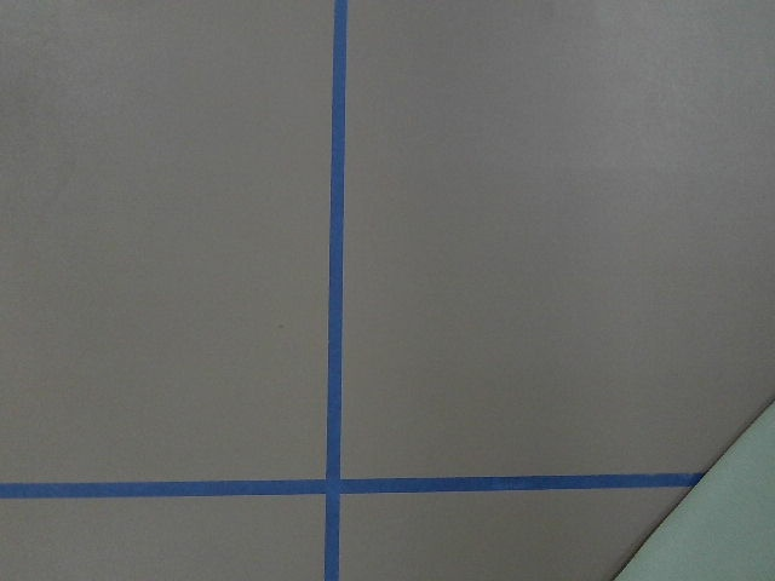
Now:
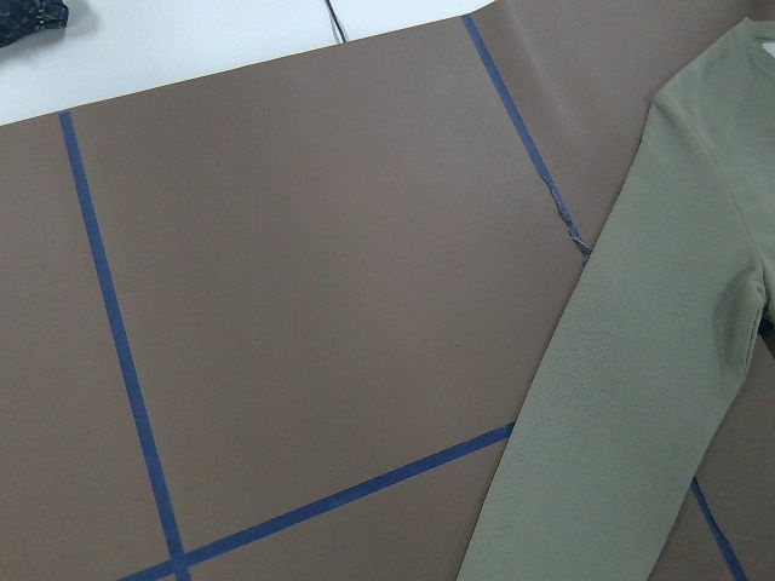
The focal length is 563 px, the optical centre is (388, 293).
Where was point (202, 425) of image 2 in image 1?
[392, 360]
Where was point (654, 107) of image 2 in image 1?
out of view
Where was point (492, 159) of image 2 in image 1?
out of view
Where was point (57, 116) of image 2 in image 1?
out of view
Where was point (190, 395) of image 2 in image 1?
[389, 325]
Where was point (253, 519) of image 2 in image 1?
[414, 471]
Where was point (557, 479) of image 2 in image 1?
[725, 548]
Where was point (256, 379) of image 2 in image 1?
[457, 332]
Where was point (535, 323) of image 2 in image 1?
[761, 380]
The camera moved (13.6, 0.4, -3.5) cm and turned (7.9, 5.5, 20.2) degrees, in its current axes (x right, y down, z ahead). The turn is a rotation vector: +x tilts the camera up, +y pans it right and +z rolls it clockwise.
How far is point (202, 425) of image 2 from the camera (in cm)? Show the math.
Match in image 1: (392, 360)
Lens distortion: small
With the camera's turn undone = (392, 360) rotated by (-7.9, -5.5, -20.2) degrees = (376, 443)
Shift in x = 376 - 202 = 174 px
Pixels from centre = 376 - 388 = -12 px
Depth = (focal length × move right - pixels from centre × move ahead) / shift = (563 × 13.6 - (-12) × (-3.5)) / 174 = (7656.8 - 42) / 174 = 7614.8 / 174 = 43.8 cm
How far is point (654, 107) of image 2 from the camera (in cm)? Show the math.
Match in image 1: out of view, so can't triangulate
Depth ≈ 57.3 cm
